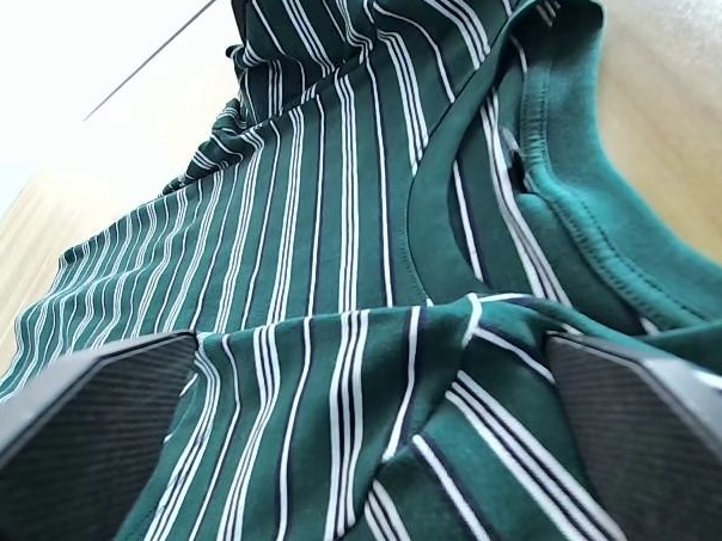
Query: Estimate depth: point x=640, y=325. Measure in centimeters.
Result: Roughly 8.7 cm.
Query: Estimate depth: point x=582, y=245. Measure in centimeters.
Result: Roughly 10.1 cm.
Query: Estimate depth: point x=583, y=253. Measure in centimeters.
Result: Roughly 10.0 cm.
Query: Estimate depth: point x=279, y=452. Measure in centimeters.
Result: Roughly 9.9 cm.
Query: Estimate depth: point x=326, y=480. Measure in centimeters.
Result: Roughly 8.7 cm.
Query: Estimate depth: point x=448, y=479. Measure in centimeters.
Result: Roughly 7.2 cm.
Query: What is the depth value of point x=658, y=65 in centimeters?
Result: Roughly 12.3 cm.
